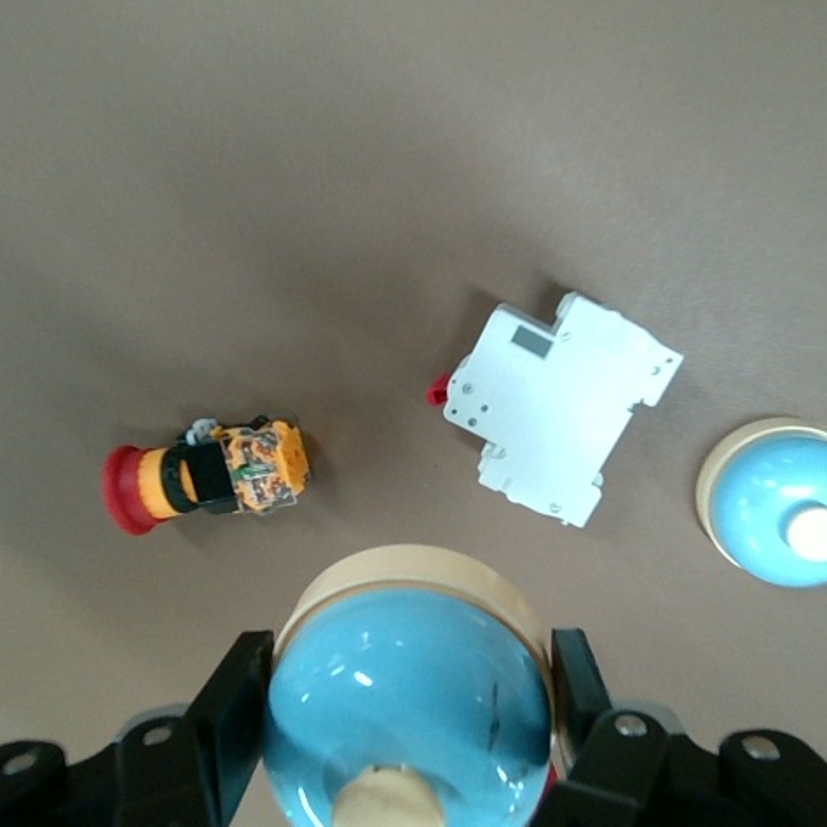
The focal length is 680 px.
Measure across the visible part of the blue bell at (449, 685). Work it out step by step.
Actual size ~ 5.5 cm
Edges: (269, 685), (552, 685)
Size in pixels = 552 - 269 = 283 px
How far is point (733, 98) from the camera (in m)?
0.24
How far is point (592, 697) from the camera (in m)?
0.12
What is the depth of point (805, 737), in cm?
29.6
